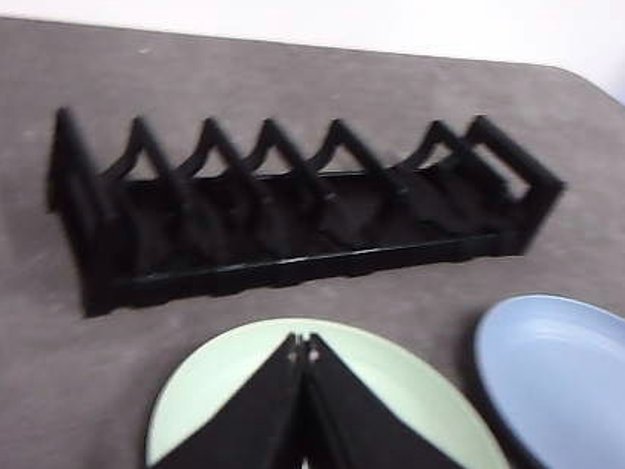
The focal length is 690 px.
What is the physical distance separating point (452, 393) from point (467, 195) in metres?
0.249

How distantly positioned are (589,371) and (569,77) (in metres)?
0.726

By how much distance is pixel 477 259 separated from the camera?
2.011ft

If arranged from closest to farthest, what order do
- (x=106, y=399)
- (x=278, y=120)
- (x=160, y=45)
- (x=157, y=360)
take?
(x=106, y=399), (x=157, y=360), (x=278, y=120), (x=160, y=45)

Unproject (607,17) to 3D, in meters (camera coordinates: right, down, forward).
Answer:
(0.488, -0.360, 1.157)

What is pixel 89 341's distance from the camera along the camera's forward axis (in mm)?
411

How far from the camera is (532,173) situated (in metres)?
0.611

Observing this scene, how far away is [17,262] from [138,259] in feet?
0.252

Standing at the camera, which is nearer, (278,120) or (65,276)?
(65,276)

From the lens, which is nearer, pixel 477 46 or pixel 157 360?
pixel 157 360

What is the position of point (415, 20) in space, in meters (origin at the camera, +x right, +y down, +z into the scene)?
(0.145, -0.300, 0.970)

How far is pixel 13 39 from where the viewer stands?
26.40 inches

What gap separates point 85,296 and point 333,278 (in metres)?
0.186

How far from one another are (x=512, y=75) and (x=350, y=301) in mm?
668

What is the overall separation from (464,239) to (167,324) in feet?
0.886

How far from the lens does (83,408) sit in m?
0.375

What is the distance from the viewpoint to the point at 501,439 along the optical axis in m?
0.453

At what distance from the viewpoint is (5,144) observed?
0.535 meters

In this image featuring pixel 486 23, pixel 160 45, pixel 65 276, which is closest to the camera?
pixel 65 276

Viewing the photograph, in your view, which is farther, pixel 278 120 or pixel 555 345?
pixel 278 120

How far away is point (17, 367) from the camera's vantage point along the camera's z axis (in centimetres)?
38.2

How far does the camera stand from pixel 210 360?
402 millimetres

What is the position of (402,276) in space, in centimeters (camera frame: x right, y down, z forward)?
(7.2, 3.4, 55.8)
